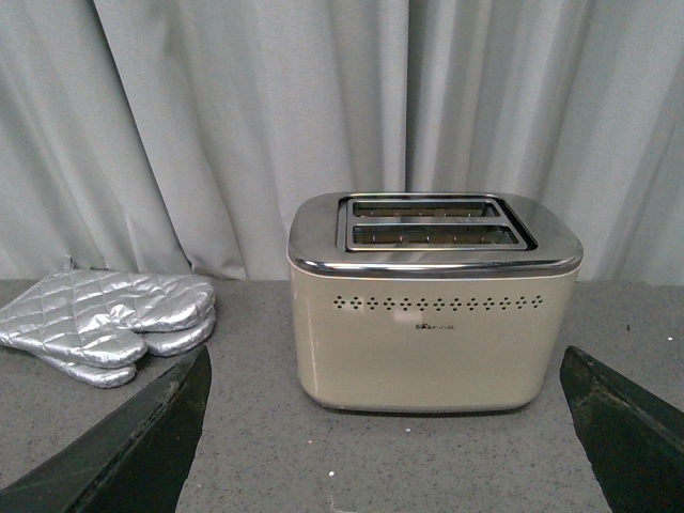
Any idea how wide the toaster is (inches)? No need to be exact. 9 in
